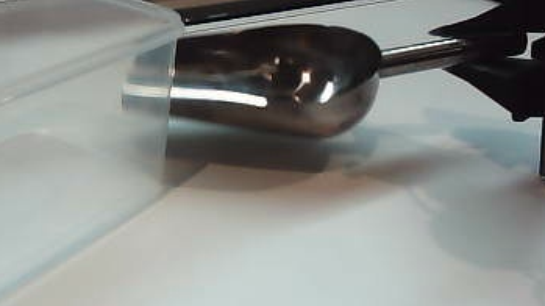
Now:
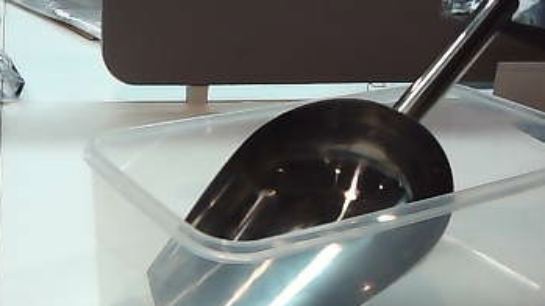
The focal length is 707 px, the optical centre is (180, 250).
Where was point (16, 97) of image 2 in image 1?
out of view
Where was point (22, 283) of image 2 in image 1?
out of view
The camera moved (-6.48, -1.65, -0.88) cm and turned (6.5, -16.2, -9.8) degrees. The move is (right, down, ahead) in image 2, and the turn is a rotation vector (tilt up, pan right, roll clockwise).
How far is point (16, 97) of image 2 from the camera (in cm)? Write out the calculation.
Same point in image 1: out of view, so can't triangulate
Depth by eye ≈ 73.9 cm
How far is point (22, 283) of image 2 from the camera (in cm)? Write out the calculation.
Same point in image 1: out of view, so can't triangulate
Depth by eye ≈ 43.6 cm
